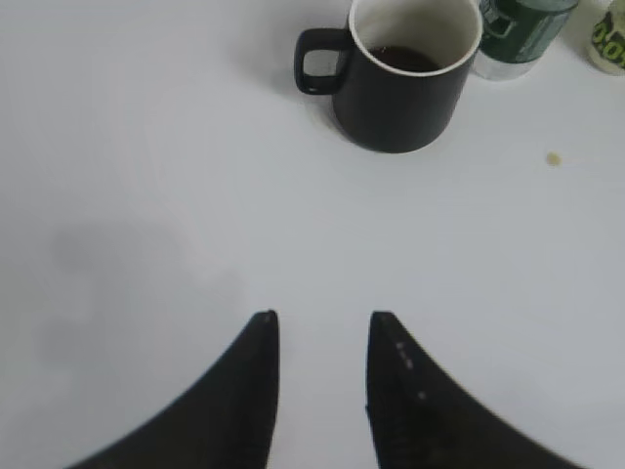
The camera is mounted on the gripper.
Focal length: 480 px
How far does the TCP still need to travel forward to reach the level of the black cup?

~214mm

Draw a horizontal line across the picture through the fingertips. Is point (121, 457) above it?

no

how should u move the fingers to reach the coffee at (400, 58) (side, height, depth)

right by 60mm, up by 59mm, forward by 270mm

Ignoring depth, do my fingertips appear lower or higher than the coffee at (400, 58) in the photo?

lower

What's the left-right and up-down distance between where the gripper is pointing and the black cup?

right by 48mm, up by 30mm

